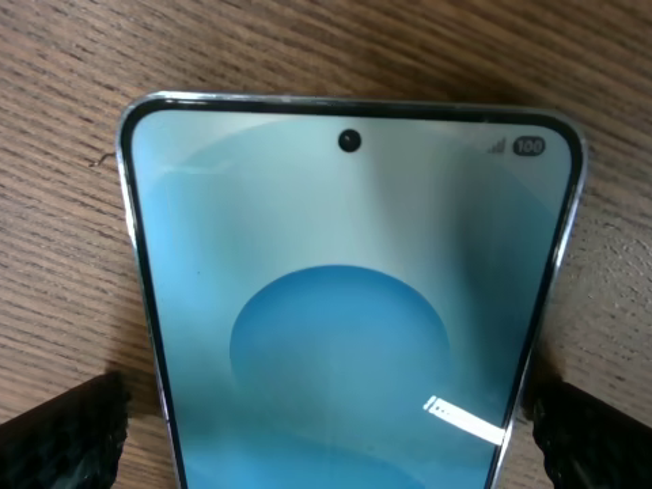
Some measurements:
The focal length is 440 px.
1. Depth to point (197, 307), please. A rough figure will do. Tell me briefly.
Maybe 84 mm.
2. Roughly how far is point (538, 116) from the phone at (345, 258) in the actual scene? A rough figure will do. Tell me briefly.
Approximately 40 mm.
3. Quick sanity check: point (538, 116) more than 100 mm out from the camera?
Nope.
4. What's the camera's distance to the phone at (345, 258)? A rough figure will do. Tell me briefly.
Looks like 79 mm.
5. Give me the range from the camera to point (429, 232). A rough figure will do. Answer in a sentence.
I'd say 76 mm.
6. How far off is point (270, 465) from whoever took this picture? A rough figure will do. Tell me briefly.
Close to 101 mm.
7. Work out how far point (357, 128) is from the camera's viewpoint. A rough figure will do. Tell me briefly.
70 mm.
